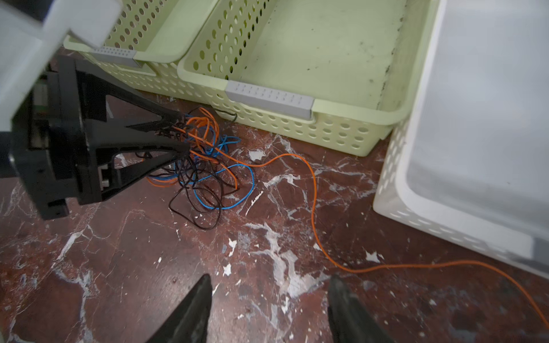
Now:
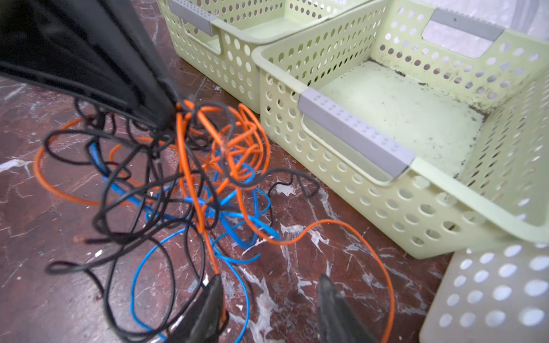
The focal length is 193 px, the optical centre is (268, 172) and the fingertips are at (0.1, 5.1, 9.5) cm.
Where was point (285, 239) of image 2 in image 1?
[270, 191]
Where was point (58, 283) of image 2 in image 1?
[148, 286]
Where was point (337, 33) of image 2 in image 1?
[234, 3]
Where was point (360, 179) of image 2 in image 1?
[299, 124]
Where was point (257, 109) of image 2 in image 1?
[208, 103]
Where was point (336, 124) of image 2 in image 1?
[257, 101]
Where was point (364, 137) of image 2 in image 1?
[277, 103]
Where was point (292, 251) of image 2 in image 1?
[277, 196]
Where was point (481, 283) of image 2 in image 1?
[393, 156]
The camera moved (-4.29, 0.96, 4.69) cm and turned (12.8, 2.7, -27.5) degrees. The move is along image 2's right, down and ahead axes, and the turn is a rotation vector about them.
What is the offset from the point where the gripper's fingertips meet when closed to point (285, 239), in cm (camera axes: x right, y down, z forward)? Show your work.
In image 1: (270, 191)
Lens distortion: small
Without the rotation = (270, 191) rotated by (-12.8, -2.7, 27.5) degrees = (241, 231)
Disparity in x = 241 - 285 = -44 px
Pixels from centre = 241 - 268 = -27 px
Depth = (focal length * move right - pixels from centre * move ahead) / disparity = (193 * (-4.29) - (-27) * 4.69) / (-44) = (-827.97 - (-126.63)) / (-44) = -701.34 / (-44) = 15.9 cm
Right of the camera ≈ 1.4 cm
Down from the camera ≈ 5.2 cm
From the fingertips = (right, down, depth) - fingertips = (1.4, 5.2, 15.9) - (0.1, 5.1, 9.5) = (1.3, 0.1, 6.4) cm
Between the fingers? no
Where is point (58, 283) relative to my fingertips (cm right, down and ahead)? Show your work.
In image 1: (148, 286)
Lens distortion: small, but non-square pixels can throw off triangulation
Depth ≈ 13.6 cm
Right of the camera ≈ -14.9 cm
Down from the camera ≈ 7.3 cm
From the fingertips = (right, down, depth) - fingertips = (-14.9, 7.3, 13.6) - (0.1, 5.1, 9.5) = (-15.0, 2.2, 4.1) cm
Between the fingers? no
